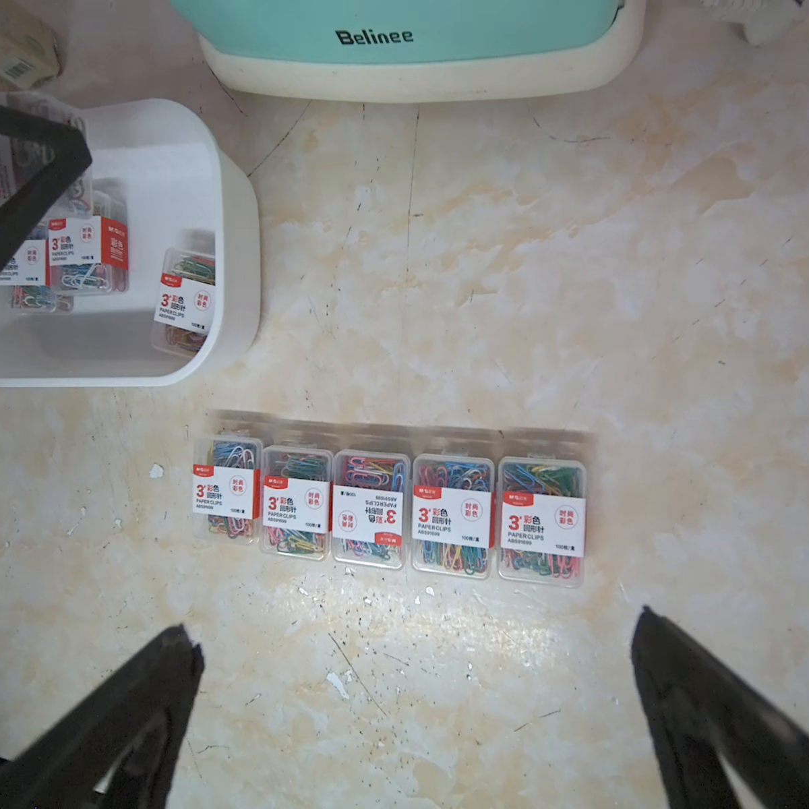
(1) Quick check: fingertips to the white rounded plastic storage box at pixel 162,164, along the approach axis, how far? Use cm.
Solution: 30.5 centimetres
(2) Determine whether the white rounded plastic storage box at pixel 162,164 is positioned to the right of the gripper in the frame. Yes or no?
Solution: No
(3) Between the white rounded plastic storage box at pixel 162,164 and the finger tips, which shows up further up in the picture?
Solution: The white rounded plastic storage box at pixel 162,164
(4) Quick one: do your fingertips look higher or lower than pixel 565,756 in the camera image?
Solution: Higher
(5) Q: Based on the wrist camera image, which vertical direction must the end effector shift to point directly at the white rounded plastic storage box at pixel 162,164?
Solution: Up
